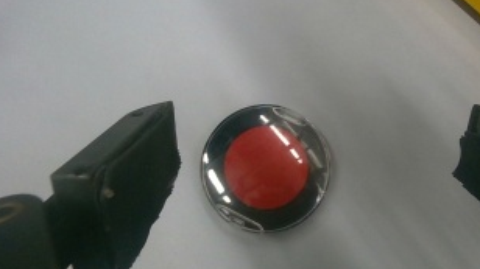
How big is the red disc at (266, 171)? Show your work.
Physical size ≈ 3.9 cm
Endpoints: (266, 126), (266, 209)
Apparent size = 209 - 126 = 83 px
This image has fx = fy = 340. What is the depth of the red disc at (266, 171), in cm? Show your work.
Distance from the camera = focal length · physical size / apparent size = 340 · 3.9 / 83 = 16.0 cm
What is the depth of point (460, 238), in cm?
16.1
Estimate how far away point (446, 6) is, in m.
0.214
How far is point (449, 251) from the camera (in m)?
0.158
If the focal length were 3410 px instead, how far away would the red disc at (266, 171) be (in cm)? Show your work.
Distance from the camera = focal length · physical size / apparent size = 3410 · 3.9 / 83 = 160.2 cm
